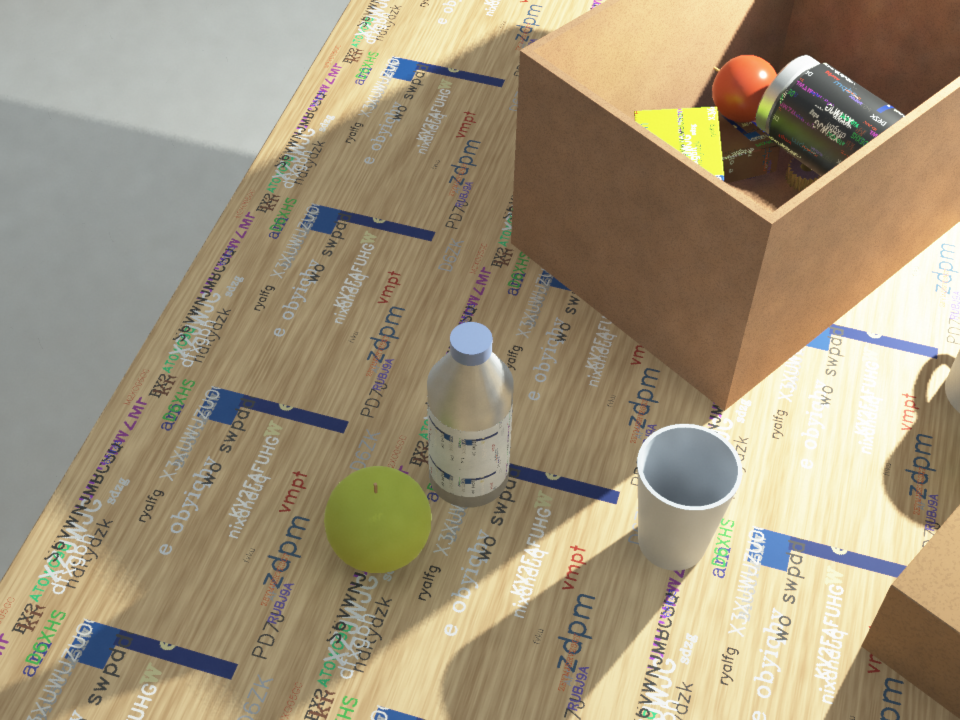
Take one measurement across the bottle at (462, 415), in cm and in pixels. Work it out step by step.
Actual size ≈ 6.1 cm
Opposite edges: (428, 415), (511, 415)
Size in the image = 511 − 428 = 83 px
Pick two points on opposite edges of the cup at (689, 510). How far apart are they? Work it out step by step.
Actual size ≈ 11.3 cm
Opposite edges: (689, 424), (689, 567)
Size in the image = 567 − 424 = 143 px
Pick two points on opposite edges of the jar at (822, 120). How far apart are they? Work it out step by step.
Actual size ≈ 7.8 cm
Opposite edges: (797, 159), (850, 80)
Size in the image = √((850 − 797)² + (159 − 80)²) = 95 px
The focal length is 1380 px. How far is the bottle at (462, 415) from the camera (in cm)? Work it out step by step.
Distance from the camera = focal length × actual size / size in the image = 1380 × 6.1 / 83 = 101.4 cm
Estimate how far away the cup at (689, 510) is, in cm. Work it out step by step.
Distance from the camera = focal length × actual size / size in the image = 1380 × 11.3 / 143 = 109.0 cm
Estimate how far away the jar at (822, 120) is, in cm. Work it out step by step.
Distance from the camera = focal length × actual size / size in the image = 1380 × 7.8 / 95 = 113.3 cm
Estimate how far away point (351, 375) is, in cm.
117.0
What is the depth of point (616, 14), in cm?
115.4
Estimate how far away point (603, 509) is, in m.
1.089
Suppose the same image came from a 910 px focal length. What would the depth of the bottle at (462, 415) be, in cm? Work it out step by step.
Distance from the camera = focal length × actual size / size in the image = 910 × 6.1 / 83 = 66.9 cm
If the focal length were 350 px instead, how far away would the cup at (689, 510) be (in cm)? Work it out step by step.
Distance from the camera = focal length × actual size / size in the image = 350 × 11.3 / 143 = 27.7 cm
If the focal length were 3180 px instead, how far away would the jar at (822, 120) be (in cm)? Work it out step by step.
Distance from the camera = focal length × actual size / size in the image = 3180 × 7.8 / 95 = 261.1 cm
